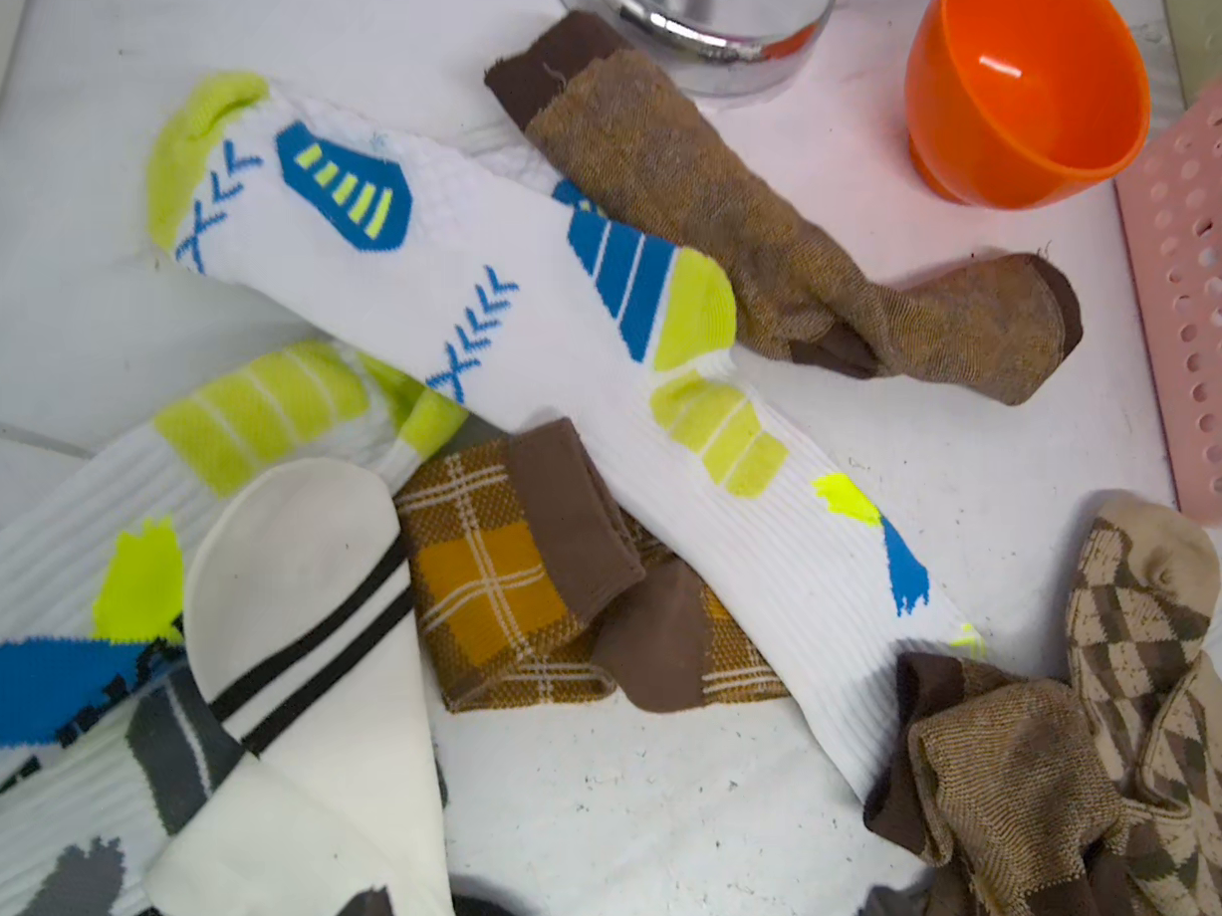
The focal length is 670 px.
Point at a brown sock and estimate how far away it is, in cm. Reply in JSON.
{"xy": [983, 329], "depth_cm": 28.6}
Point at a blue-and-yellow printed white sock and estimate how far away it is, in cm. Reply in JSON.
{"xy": [525, 304], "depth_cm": 23.5}
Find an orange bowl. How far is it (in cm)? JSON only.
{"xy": [1030, 105], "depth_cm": 32.8}
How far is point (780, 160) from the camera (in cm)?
30.9
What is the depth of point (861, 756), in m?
0.253
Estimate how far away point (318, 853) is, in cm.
18.8
